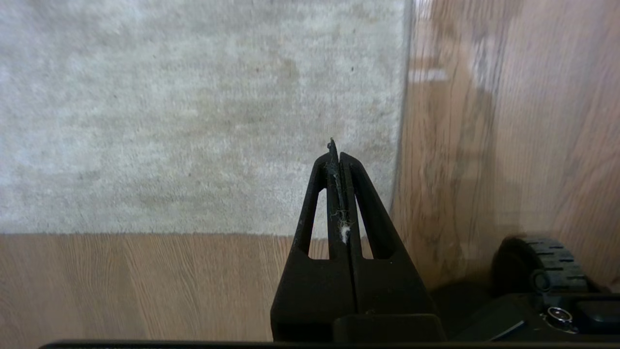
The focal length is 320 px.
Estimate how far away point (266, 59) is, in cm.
45.8
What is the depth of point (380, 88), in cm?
46.3
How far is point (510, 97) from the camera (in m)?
0.47
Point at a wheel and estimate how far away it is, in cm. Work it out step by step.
Location: (534, 267)
Opposite edges: (492, 266), (578, 263)
Span in the image = √((578 - 492)² + (266 - 263)²) = 86 px
Actual span ≈ 12.8 cm
Distance = focal length × actual span / span in the image = 320 × 12.8 / 86 = 47.6 cm
